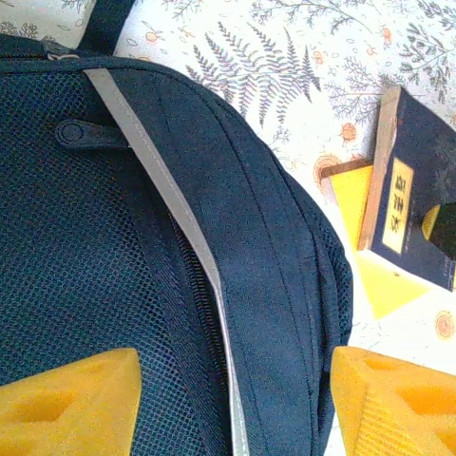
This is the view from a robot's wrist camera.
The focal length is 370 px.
Prompt: After a horizontal flip (left swapped with right), which half of the image would the dark blue book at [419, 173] be in, left or right?
Response: left

Prompt: In the camera view, is neither 'the gripper is left of the dark blue book' nor 'the dark blue book is right of the gripper' false?
Response: yes

